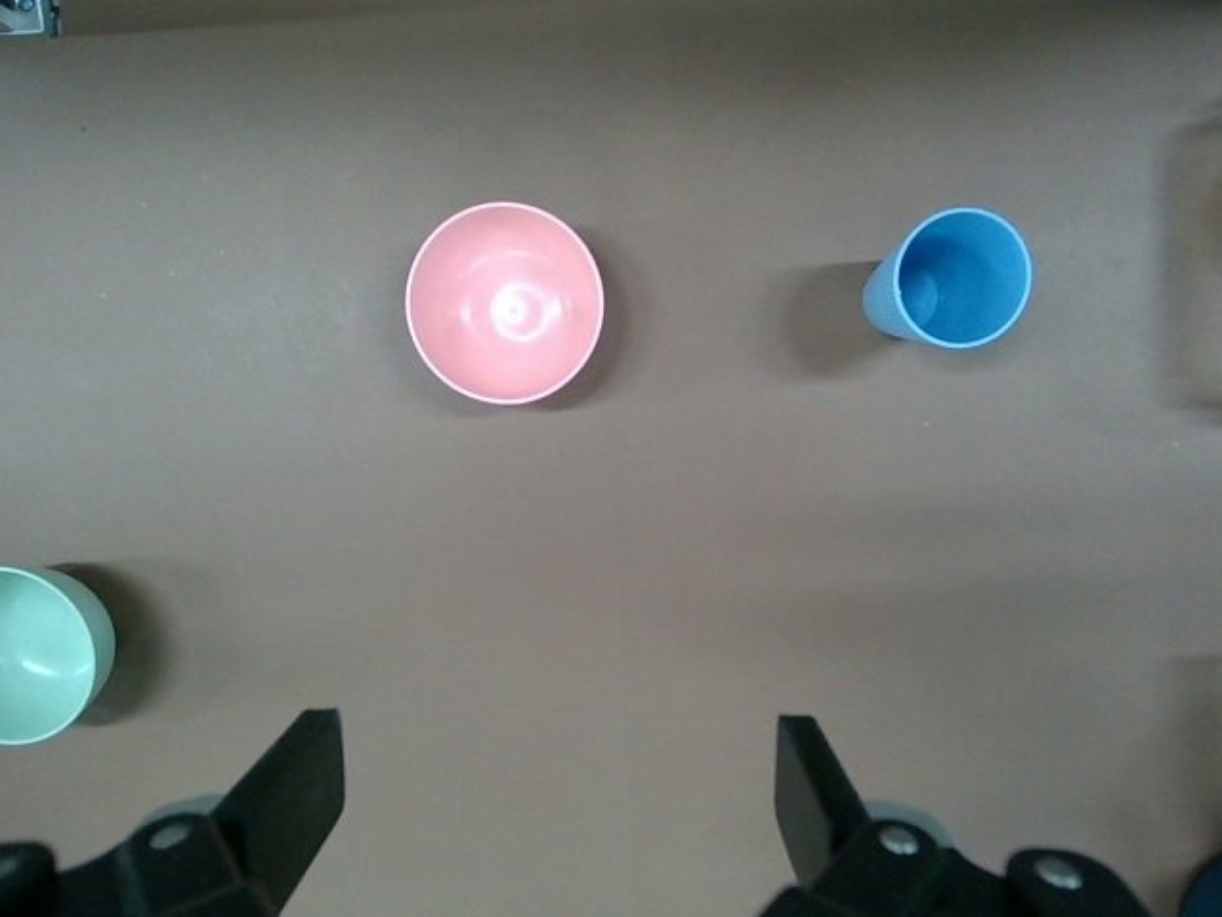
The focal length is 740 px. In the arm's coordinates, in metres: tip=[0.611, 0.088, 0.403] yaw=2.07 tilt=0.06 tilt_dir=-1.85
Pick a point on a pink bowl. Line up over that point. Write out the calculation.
Pink bowl: at (503, 281)
Going straight down, the gripper lands at: (618, 498)
Offset right in the image ~ -0.082 m
Offset up in the image ~ 0.163 m
Image right, in the arm's axes = (cos(yaw), sin(yaw)) = (cos(2.07), sin(2.07)) = (-0.479, 0.878)
Image up, in the arm's axes = (-sin(yaw), cos(yaw)) = (-0.878, -0.479)
Move = offset right * image right + offset up * image up = -0.082 * (-0.479, 0.878) + 0.163 * (-0.878, -0.479) = (-0.104, -0.150) m
Target = tip + move = (0.611, 0.088) + (-0.104, -0.150) = (0.507, -0.062) m
Distance to move = sqrt((-0.104)**2 + (-0.150)**2) = 0.183 m
Lined up to begin with (within 0.02 m)? 0.183 >= 0.02, so no
